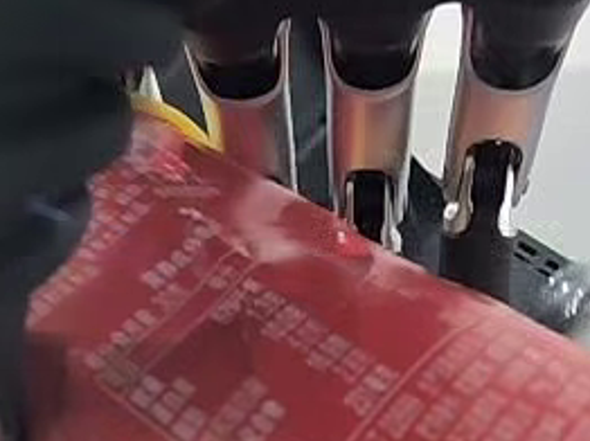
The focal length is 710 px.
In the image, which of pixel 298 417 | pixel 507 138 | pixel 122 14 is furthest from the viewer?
pixel 507 138

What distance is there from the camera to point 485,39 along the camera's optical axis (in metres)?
0.103

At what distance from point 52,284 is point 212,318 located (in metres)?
0.022

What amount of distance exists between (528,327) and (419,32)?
0.167 ft

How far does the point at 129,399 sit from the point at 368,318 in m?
0.031

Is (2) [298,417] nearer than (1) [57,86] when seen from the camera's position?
No

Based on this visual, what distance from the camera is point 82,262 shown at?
0.318 ft

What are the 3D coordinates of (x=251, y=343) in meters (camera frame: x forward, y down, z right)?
(0.087, 0.015, -0.006)

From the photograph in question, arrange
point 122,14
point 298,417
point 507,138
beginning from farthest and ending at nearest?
point 507,138 → point 298,417 → point 122,14

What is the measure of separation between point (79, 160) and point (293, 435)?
39 mm

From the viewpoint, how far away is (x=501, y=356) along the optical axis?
0.277 feet

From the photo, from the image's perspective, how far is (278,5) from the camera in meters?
0.087

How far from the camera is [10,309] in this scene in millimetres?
62

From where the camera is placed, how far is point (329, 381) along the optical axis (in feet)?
0.272

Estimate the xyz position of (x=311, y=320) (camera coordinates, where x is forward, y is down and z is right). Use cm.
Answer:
(8.9, 1.3, 0.2)

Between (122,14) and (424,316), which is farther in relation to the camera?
(424,316)

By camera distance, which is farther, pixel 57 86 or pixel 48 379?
pixel 48 379

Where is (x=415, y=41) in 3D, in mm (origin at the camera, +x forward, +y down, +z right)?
(117, -28, 19)

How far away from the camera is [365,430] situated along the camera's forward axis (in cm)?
7.8

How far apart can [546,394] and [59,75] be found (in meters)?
0.061

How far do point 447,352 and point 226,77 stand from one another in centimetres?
5.7

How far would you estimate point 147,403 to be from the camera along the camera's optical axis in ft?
0.269

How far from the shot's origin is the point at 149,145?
113 mm
